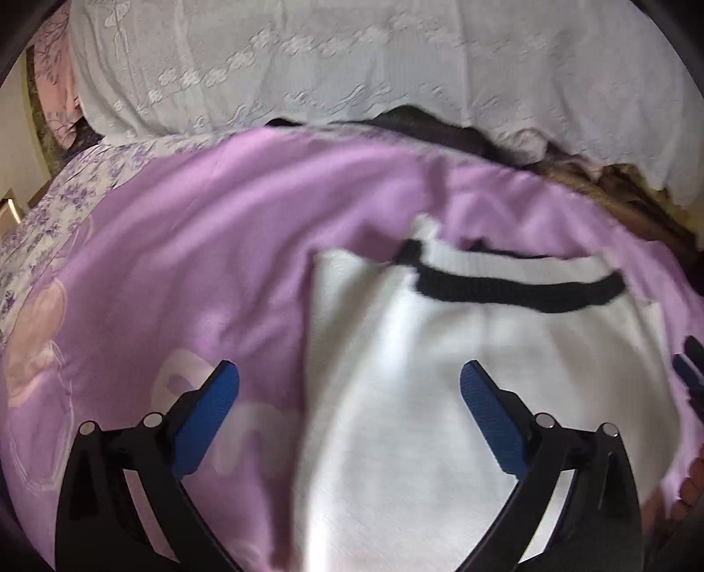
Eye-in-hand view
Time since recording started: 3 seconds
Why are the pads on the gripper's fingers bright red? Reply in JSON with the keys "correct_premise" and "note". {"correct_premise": false, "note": "The pads on the gripper's fingers are blue, not red."}
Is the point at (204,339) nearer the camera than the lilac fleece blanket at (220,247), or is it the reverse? The point at (204,339)
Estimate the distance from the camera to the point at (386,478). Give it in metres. 0.110 meters
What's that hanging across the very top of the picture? White embroidered fabric
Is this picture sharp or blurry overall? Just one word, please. Blurry
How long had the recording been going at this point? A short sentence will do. The recording had been going for 3 seconds.
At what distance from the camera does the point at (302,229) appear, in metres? 0.210 meters
